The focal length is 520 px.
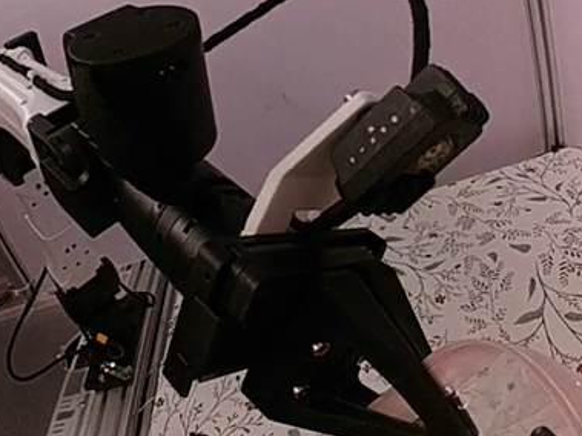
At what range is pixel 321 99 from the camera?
807mm

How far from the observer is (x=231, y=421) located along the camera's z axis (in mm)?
548

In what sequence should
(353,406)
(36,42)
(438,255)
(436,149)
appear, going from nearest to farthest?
(436,149) < (353,406) < (36,42) < (438,255)

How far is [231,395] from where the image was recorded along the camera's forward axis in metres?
0.582

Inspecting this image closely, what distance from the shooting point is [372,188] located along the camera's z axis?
17.2cm

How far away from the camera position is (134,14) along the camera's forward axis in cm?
22.1

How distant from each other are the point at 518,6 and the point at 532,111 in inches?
7.53

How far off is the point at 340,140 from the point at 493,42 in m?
0.725

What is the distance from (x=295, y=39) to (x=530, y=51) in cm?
39.9

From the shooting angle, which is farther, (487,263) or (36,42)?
(487,263)

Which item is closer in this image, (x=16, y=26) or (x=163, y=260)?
(x=163, y=260)

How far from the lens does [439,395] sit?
0.167 metres

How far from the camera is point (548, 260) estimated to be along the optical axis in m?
0.589

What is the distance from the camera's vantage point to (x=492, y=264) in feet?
2.044

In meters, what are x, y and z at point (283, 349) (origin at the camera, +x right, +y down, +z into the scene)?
(-0.003, 0.048, 0.189)

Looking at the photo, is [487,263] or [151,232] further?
[487,263]

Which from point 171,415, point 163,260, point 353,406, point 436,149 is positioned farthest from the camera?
point 171,415

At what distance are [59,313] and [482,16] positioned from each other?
2.888ft

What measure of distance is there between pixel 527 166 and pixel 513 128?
0.100 m

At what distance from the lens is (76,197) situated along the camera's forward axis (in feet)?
0.860

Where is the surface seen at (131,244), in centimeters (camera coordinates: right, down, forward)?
(-29.0, 5.0, 92.2)

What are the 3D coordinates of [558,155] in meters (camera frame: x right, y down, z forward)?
(0.444, -0.102, 0.788)

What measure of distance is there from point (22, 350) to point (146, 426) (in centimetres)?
36.3
